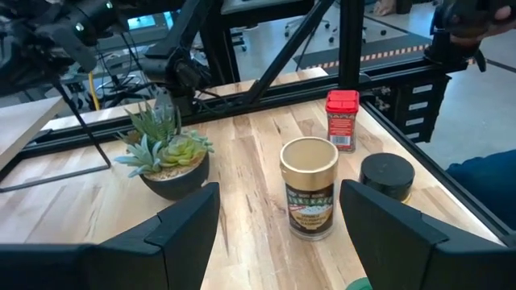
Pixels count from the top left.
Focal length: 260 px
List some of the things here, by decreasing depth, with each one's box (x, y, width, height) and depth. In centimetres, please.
red spice container: [326, 90, 34, 62], 38.6 cm
potted succulent plant: [115, 102, 99, 99], 34.6 cm
gold-lidded glass jar: [280, 137, 59, 104], 28.6 cm
black round lid jar: [360, 153, 55, 48], 22.6 cm

